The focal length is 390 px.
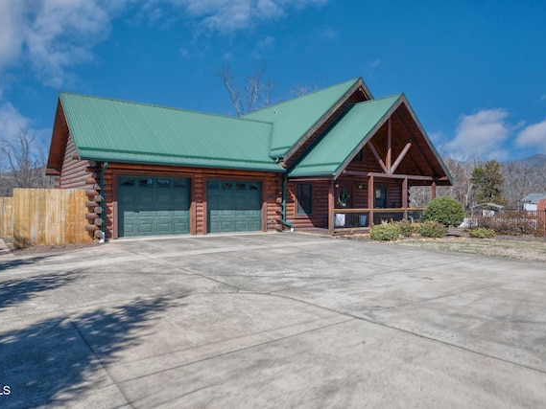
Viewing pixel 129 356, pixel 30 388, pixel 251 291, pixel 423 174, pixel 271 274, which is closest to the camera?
pixel 30 388

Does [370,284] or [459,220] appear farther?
[459,220]

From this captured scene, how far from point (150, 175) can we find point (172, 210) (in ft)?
5.54

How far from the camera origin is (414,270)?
29.7ft

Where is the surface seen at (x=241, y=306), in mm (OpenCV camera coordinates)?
(-488, 1575, 5903)

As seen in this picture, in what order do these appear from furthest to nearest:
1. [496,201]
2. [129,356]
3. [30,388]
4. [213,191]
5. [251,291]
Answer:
[496,201] > [213,191] > [251,291] > [129,356] > [30,388]

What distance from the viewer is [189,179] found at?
643 inches

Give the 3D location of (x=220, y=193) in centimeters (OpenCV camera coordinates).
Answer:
(-237, -52, 1726)

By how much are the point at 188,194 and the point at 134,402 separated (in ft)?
44.6

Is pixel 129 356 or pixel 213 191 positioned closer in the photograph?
pixel 129 356

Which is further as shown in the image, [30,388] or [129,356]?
[129,356]

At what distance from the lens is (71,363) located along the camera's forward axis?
3844 millimetres

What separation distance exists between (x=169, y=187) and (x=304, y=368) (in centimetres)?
1314

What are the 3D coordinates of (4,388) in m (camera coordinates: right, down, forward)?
(-2.37, 1.62, 3.36)

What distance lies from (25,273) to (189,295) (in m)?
4.47

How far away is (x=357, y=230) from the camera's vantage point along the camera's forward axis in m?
17.5

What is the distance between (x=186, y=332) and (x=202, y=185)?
12173 mm

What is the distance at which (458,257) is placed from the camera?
1132 cm

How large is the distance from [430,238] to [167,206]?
445 inches

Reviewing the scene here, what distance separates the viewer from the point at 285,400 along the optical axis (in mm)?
3178

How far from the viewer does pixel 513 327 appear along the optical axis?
5088 millimetres

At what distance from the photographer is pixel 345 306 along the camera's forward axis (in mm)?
5969

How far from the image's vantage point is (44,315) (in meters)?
5.38
